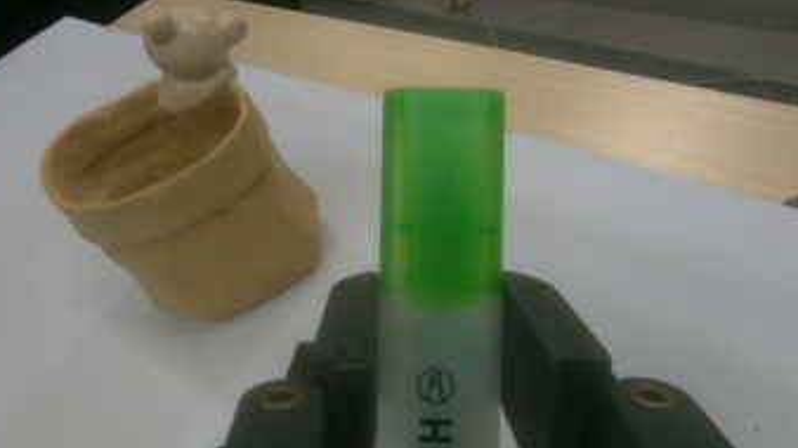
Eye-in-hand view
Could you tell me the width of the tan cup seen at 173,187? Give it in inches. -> ~2.7 in
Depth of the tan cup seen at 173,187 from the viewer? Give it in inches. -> ~6.4 in
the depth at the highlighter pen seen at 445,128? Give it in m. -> ~0.091 m
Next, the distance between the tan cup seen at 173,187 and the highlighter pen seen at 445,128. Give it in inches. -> ~4.1 in
